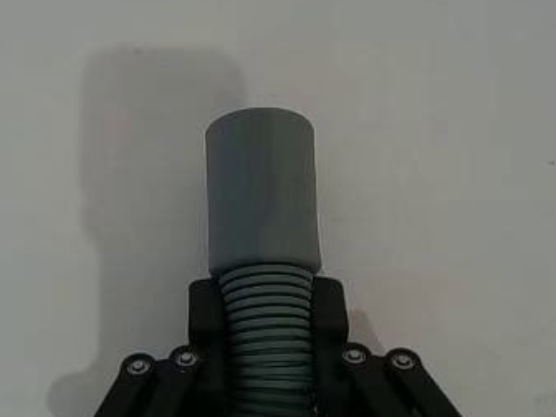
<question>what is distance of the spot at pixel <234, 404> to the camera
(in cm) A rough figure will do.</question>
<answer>Around 16 cm.</answer>
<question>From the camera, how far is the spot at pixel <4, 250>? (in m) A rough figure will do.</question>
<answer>Around 0.18 m.</answer>
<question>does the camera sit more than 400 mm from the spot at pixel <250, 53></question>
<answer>No.</answer>
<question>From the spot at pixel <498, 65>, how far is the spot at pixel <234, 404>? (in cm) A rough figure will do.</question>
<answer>Around 14 cm.</answer>
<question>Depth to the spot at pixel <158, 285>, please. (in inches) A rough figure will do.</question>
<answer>Around 7 in.</answer>
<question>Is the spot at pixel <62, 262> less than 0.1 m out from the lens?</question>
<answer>No.</answer>
